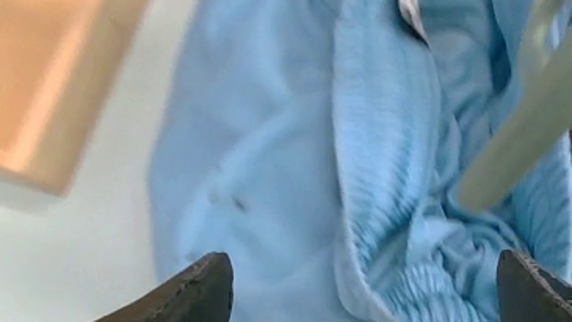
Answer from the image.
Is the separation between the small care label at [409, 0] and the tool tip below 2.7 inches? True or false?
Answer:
False
